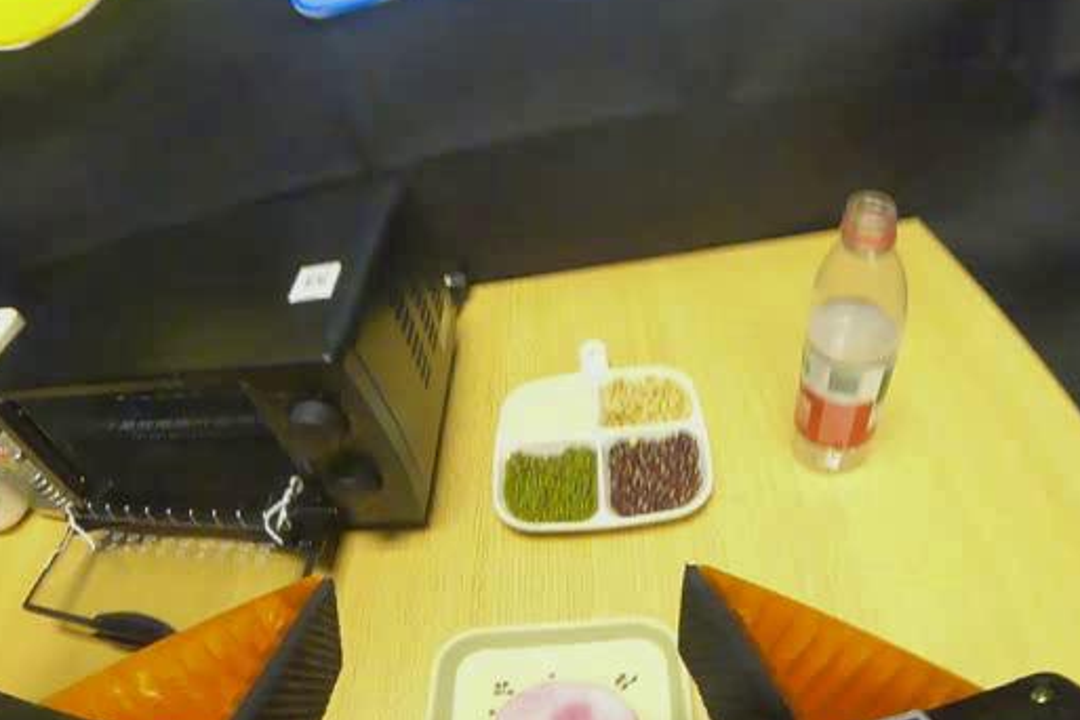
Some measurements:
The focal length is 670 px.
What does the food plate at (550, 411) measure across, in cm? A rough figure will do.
16 cm

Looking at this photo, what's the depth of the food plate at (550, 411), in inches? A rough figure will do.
20 in

